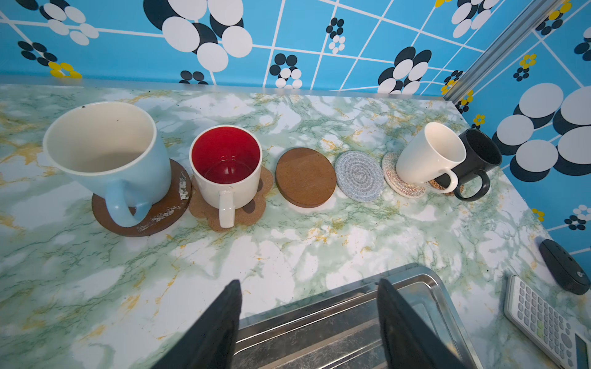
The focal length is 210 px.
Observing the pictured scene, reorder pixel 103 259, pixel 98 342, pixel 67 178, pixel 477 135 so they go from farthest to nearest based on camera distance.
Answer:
pixel 477 135
pixel 67 178
pixel 103 259
pixel 98 342

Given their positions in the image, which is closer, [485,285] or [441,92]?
[485,285]

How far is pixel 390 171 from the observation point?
43.1 cm

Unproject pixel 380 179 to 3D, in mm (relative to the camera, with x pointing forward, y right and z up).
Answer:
(414, 150, -11)

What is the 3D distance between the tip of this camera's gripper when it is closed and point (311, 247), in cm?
23.3

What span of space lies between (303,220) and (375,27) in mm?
416

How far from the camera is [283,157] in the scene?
374mm

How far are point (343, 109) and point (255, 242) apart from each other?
34.8 cm

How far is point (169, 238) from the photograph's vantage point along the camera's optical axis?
0.280 m

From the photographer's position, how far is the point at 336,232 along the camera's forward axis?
13.48 inches

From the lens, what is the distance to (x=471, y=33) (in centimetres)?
53.2

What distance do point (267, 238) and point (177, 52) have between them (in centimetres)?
36.4

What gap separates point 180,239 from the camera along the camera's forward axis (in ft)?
0.927

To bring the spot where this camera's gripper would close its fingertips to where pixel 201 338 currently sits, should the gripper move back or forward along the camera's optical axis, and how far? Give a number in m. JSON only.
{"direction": "back", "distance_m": 0.033}

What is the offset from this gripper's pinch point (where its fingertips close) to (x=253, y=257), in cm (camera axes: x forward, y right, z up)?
(19.9, -7.4, -6.1)

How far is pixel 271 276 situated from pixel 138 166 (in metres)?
0.202

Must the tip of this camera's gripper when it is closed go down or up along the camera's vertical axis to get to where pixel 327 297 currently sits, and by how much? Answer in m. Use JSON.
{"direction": "down", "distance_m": 0.114}

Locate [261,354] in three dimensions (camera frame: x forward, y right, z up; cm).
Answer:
(24.2, -5.2, -19.9)

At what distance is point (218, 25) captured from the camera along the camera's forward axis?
0.369 meters

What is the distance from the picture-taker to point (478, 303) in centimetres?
34.8

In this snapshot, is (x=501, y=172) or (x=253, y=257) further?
(x=501, y=172)

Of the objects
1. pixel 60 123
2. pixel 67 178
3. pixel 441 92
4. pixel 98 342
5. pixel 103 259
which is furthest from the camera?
pixel 441 92

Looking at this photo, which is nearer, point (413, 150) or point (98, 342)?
point (98, 342)

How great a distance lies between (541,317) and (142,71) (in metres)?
0.824

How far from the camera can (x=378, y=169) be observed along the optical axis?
0.426 meters

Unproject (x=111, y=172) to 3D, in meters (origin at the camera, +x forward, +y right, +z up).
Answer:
(0.186, -0.175, 0.001)

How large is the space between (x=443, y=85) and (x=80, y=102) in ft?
2.927
